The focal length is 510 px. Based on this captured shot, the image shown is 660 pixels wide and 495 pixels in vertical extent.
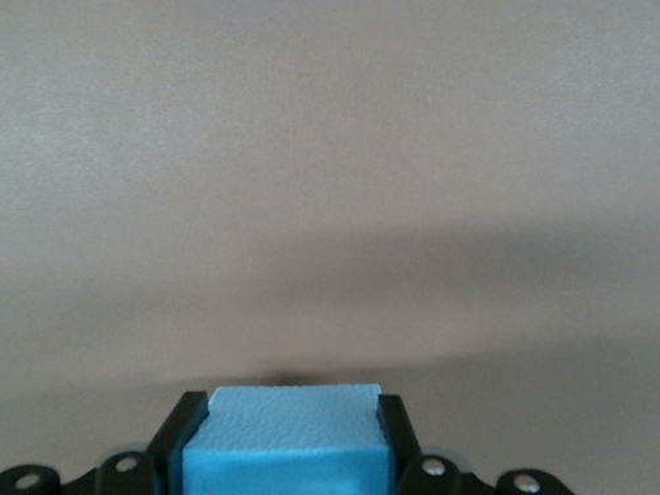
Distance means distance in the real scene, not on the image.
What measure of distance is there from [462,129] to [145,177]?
13.2 centimetres

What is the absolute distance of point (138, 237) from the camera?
0.680ft

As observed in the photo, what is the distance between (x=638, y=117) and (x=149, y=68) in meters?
0.203

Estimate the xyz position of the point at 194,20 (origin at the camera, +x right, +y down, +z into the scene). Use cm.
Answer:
(-5.4, -9.0, 19.7)

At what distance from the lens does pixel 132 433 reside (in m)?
0.218

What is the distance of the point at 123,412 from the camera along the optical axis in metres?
0.216

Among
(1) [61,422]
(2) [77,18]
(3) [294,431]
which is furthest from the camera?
(1) [61,422]

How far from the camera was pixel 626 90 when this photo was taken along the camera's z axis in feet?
0.683

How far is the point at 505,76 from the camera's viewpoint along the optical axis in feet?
0.673

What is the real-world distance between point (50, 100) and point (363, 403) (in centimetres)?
16.8

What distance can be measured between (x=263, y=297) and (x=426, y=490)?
0.393ft

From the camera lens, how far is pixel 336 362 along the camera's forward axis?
217 mm

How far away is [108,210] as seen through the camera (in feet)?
0.673

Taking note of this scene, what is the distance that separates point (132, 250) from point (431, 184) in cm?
12.7

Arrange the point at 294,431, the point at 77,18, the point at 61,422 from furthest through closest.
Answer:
the point at 61,422, the point at 77,18, the point at 294,431

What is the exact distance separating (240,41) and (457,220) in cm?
11.5

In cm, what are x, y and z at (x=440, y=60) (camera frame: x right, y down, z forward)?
(4.5, -7.6, 20.3)

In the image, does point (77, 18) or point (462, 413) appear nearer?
point (77, 18)

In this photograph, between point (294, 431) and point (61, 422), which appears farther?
point (61, 422)

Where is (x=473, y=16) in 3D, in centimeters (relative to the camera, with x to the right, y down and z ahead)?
(5.8, -9.4, 20.2)

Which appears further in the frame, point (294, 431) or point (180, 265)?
point (180, 265)

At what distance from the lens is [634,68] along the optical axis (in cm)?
20.7

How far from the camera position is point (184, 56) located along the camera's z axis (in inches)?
7.82
